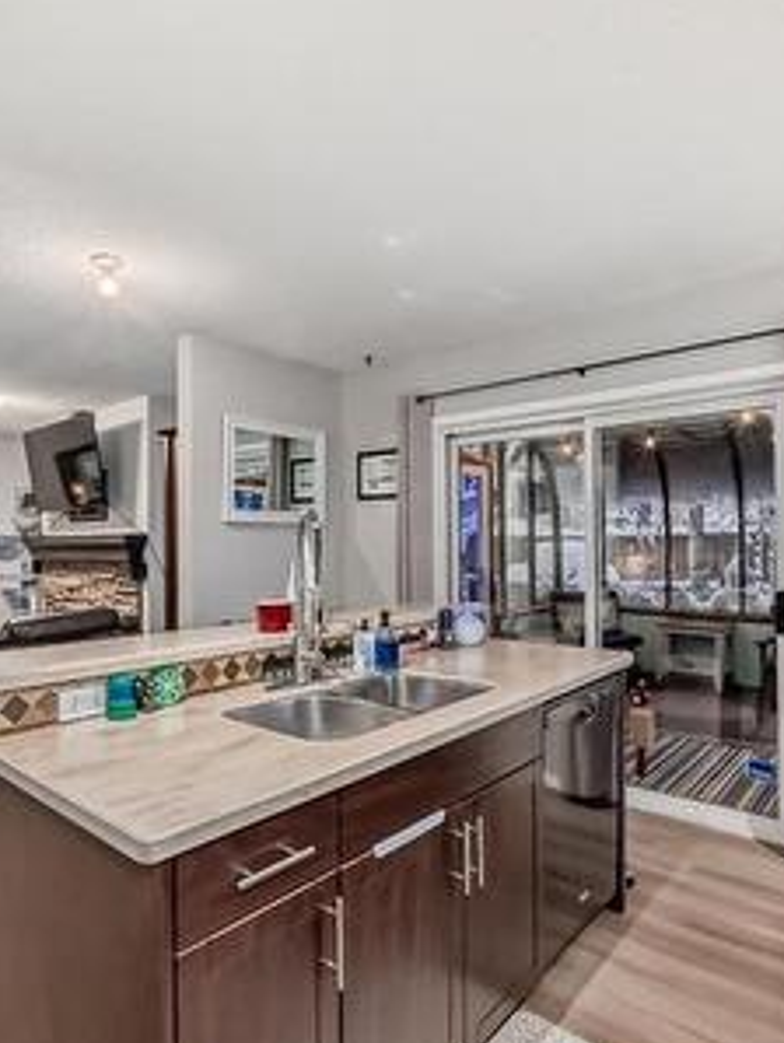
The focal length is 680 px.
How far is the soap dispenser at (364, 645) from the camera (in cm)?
228.9
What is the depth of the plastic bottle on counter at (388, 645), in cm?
227.1
